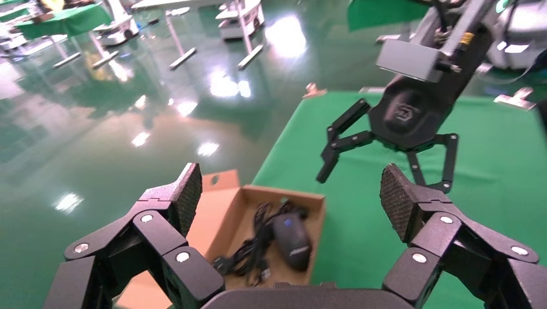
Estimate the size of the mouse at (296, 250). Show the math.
Real size ≈ 10.6 cm
Edge pixels: (283, 214), (304, 270)
Apparent size = √((304 - 283)² + (270 - 214)²) = 60 px
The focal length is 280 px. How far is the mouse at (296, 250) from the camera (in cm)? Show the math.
Distance = focal length · real size / apparent size = 280 · 10.6 / 60 = 49.5 cm
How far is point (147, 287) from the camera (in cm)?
52.6
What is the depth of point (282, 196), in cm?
57.2
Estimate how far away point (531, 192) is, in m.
0.511
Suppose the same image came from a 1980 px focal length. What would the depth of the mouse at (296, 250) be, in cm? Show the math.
Distance = focal length · real size / apparent size = 1980 · 10.6 / 60 = 349.8 cm
